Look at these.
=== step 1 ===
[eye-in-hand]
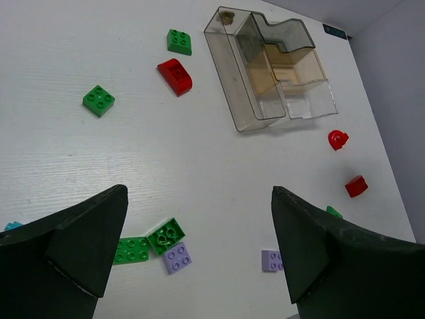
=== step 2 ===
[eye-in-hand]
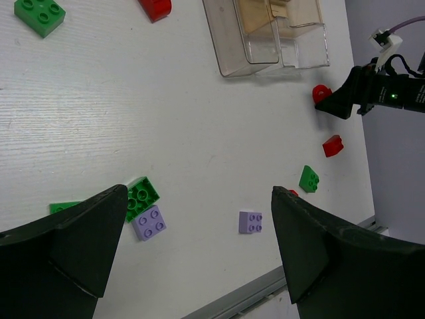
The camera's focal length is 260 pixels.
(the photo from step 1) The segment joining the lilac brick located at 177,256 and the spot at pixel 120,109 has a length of 236 mm.
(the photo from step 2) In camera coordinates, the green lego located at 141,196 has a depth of 309 mm.
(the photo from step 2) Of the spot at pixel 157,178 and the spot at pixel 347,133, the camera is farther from the spot at pixel 347,133.
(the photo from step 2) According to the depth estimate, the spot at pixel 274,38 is 414 mm from the camera.
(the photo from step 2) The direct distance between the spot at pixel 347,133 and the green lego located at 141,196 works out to 574 mm.
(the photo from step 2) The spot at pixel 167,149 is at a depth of 351 mm.
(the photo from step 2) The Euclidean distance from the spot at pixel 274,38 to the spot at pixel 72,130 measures 329 mm.
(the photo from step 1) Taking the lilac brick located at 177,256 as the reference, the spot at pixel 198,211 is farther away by 56 mm.
